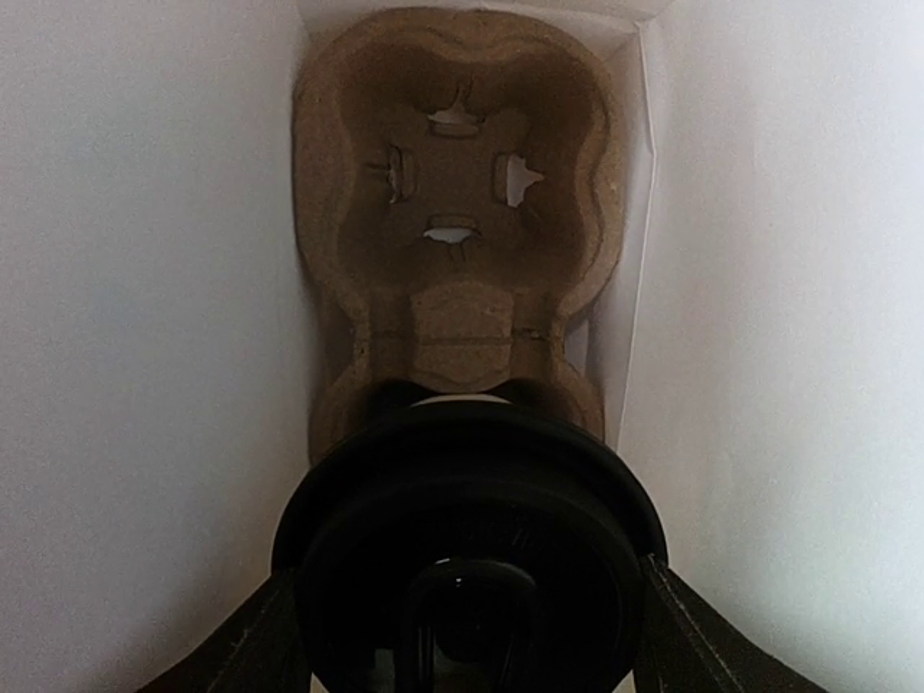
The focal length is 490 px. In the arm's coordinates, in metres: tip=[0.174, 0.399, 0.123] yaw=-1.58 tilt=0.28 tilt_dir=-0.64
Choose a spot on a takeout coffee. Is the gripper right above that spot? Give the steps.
Takeout coffee: pixel (469, 527)
Spot straight below the gripper: (471, 594)
Error right in the image ~ -0.002 m
Error up in the image ~ 0.024 m
Image right, in the arm's axes = (cos(yaw), sin(yaw)) = (cos(-1.58), sin(-1.58)) = (-0.009, -1.000)
Image up, in the arm's axes = (-sin(yaw), cos(yaw)) = (1.000, -0.009)
Move = error right * image right + error up * image up = -0.002 * (-0.009, -1.000) + 0.024 * (1.000, -0.009) = (0.024, 0.002) m
Goal = tip + move = (0.174, 0.399) + (0.024, 0.002) = (0.198, 0.401) m
Length of the move = sqrt(0.024**2 + 0.002**2) = 0.024 m
Lined up (within 0.02 m)? 0.024 >= 0.02, so no
